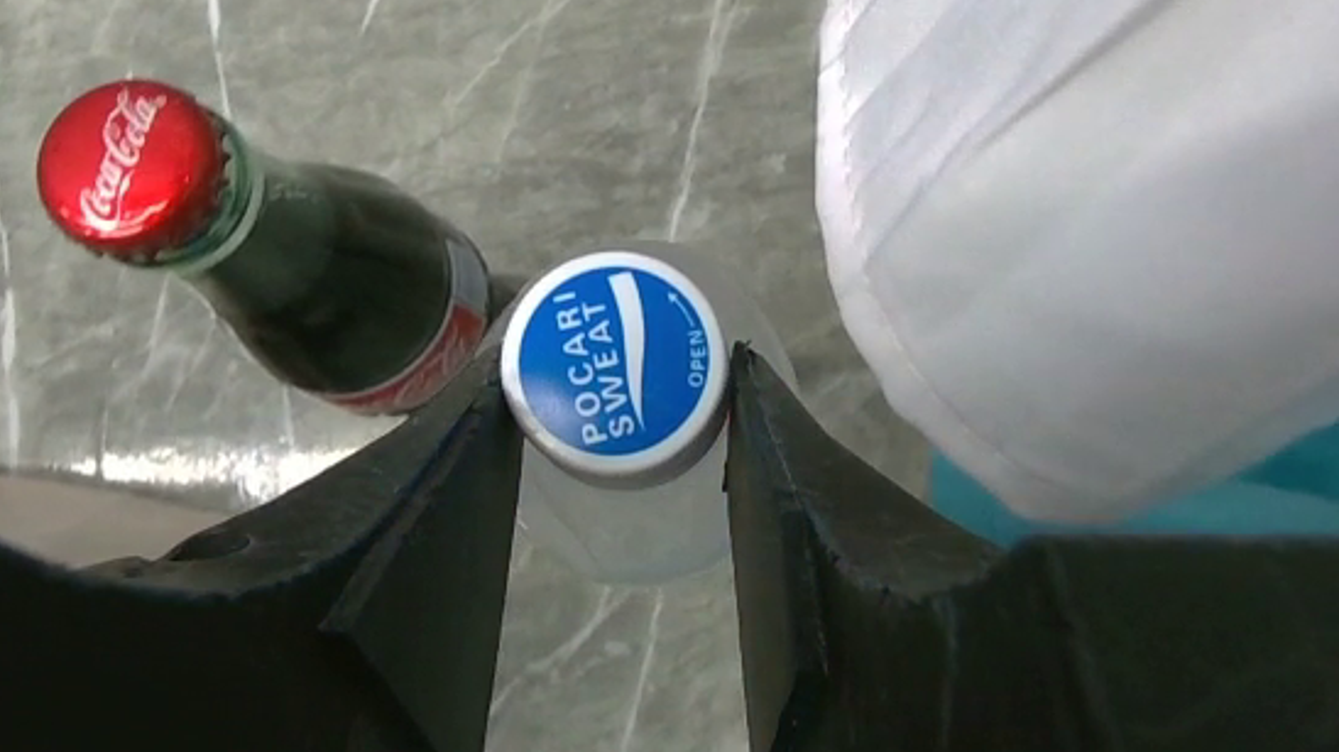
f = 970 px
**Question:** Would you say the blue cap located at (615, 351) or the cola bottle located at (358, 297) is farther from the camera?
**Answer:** Of the two, the blue cap located at (615, 351) and the cola bottle located at (358, 297), the farther is the cola bottle.

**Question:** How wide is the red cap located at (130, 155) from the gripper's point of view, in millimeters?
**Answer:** The red cap located at (130, 155) is approximately 26 millimeters in width.

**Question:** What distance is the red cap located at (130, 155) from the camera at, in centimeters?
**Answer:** The camera sees the red cap located at (130, 155) at a depth of 14.1 centimeters.

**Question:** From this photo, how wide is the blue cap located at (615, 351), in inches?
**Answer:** In reality, the blue cap located at (615, 351) is 1.1 inches wide.

